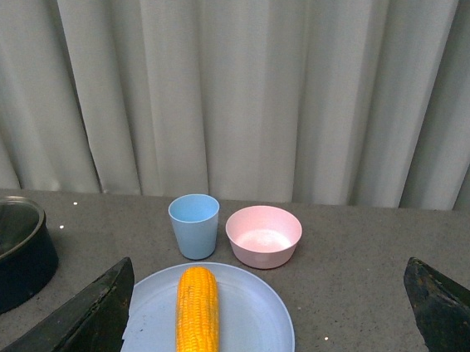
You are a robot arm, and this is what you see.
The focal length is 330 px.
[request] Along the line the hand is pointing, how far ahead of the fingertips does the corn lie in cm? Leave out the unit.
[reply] 19.2
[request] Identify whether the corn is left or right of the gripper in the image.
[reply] left
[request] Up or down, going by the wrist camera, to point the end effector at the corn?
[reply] down
